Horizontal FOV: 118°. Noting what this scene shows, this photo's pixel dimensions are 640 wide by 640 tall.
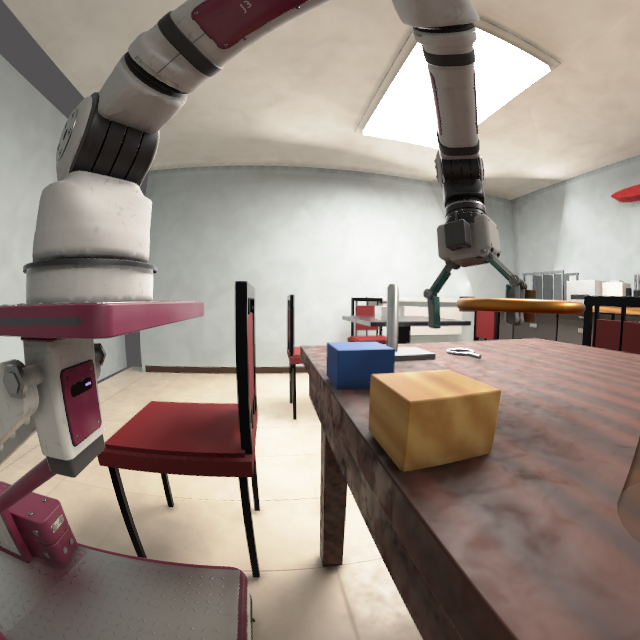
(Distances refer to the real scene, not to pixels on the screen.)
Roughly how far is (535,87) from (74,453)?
3150mm

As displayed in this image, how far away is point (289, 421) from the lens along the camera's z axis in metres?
2.28

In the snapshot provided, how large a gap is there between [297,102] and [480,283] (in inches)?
140.57

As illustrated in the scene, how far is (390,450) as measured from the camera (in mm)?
240

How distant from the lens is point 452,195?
388 mm

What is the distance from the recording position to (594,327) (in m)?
0.87

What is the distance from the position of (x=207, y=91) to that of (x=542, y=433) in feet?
9.62

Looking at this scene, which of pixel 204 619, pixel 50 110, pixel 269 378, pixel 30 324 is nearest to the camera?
pixel 30 324

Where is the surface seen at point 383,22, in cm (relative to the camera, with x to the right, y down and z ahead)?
(39.8, -186.6, 128.5)

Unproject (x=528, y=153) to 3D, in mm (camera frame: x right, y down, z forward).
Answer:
(2421, -1934, 2679)

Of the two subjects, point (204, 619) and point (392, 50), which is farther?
point (392, 50)

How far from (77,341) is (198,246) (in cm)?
366.7

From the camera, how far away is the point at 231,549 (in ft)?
2.98

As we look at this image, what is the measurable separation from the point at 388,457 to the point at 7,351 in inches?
107.89

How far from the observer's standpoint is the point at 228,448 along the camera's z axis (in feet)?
2.52

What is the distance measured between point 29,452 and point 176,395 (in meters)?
1.61

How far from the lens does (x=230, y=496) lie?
1.26 meters

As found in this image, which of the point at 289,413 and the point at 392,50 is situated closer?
the point at 392,50

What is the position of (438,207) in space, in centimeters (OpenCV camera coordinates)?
(171.9, -163.2, 408.9)

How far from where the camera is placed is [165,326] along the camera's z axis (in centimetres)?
360.8

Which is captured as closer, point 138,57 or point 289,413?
point 138,57

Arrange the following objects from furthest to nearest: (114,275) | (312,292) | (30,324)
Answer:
(312,292)
(114,275)
(30,324)

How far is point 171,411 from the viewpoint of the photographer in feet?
3.31
